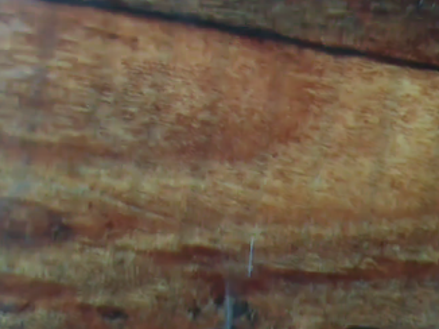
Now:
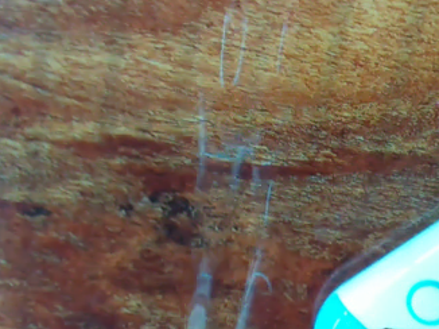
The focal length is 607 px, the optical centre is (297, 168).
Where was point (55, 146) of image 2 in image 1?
[139, 255]
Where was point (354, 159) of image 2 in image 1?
[392, 267]
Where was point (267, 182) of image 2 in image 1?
[317, 287]
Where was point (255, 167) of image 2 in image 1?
[307, 274]
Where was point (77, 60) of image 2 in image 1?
[166, 182]
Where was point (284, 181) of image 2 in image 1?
[333, 286]
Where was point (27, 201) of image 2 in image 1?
[108, 305]
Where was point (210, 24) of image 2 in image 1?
[275, 155]
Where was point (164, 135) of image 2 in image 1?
[232, 245]
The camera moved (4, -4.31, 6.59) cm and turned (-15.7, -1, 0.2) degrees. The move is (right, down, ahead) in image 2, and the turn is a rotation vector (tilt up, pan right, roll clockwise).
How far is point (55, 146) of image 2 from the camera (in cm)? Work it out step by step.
Same point in image 1: (139, 255)
Lens distortion: small
With the camera's turn undone = (139, 255) rotated by (15.7, 1, -0.2) degrees = (151, 88)
Parallax in x = 151 - 55 = 96 px
Pixels from centre = 151 - 297 = -146 px
Depth = (focal length · move right - pixels from centre · move ahead) / parallax = (607 · 4 - (-146) · 6.59) / 96 = (2428 - (-962.14)) / 96 = 3390.14 / 96 = 35.3 cm
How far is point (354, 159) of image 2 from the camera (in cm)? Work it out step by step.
Same point in image 1: (392, 267)
Lens distortion: small
With the camera's turn undone = (392, 267) rotated by (15.7, 1, -0.2) degrees = (402, 99)
Parallax in y = 99 - 159 = -60 px
Pixels from centre = 99 - 168 = -69 px
Depth = (focal length · move down - pixels from centre · move ahead) / parallax = (607 · (-4.31) - (-69) · 6.59) / (-60) = (-2616.17 - (-454.71)) / (-60) = -2161.46 / (-60) = 36.0 cm
